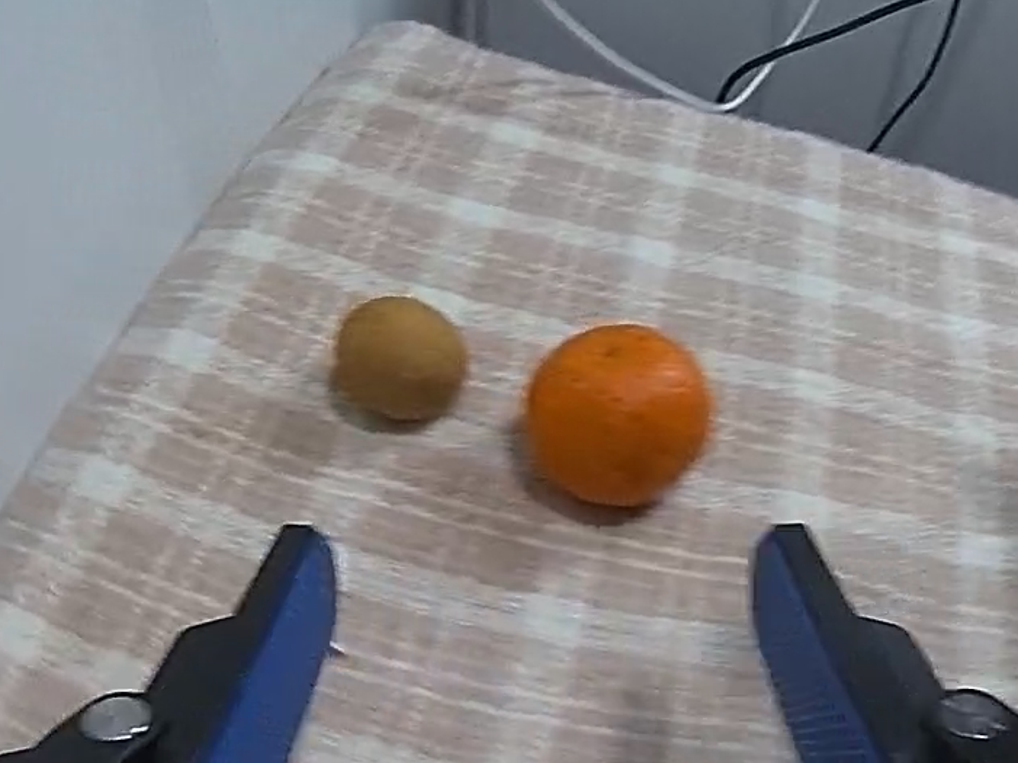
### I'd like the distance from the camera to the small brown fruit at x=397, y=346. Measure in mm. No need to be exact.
184mm

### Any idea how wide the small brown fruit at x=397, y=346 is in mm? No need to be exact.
28mm

